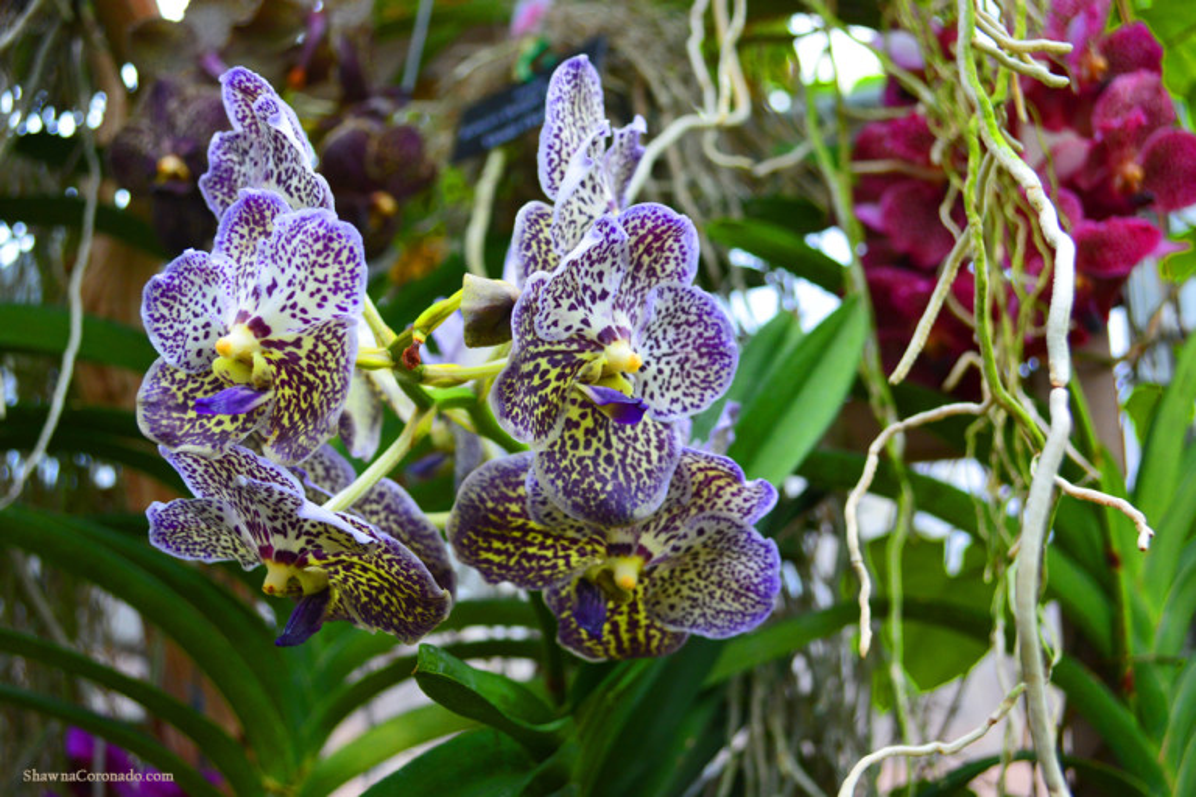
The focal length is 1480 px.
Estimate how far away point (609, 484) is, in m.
0.30
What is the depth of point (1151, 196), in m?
0.46
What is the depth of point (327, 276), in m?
0.30
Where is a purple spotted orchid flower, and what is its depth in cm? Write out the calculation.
Pixel: (626, 561)
Endpoints: (449, 536), (779, 573)
Size in pixels = sqrt((779 - 449)**2 + (573 - 536)**2) = 332 px
True size ~ 7.4 cm
Distance from the camera = focal length * true size / size in pixels = 1480 * 7.4 / 332 = 33.0 cm
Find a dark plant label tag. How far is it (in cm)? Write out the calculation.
Pixel: (511, 109)
Endpoints: (453, 151), (605, 41)
Size in pixels = sqrt((605 - 453)**2 + (151 - 41)**2) = 188 px
True size ~ 7.3 cm
Distance from the camera = focal length * true size / size in pixels = 1480 * 7.3 / 188 = 57.5 cm
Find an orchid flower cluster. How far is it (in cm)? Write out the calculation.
Pixel: (553, 397)
Endpoints: (147, 299), (773, 500)
Size in pixels = sqrt((773 - 147)**2 + (500 - 299)**2) = 657 px
True size ~ 13.8 cm
Distance from the camera = focal length * true size / size in pixels = 1480 * 13.8 / 657 = 31.1 cm
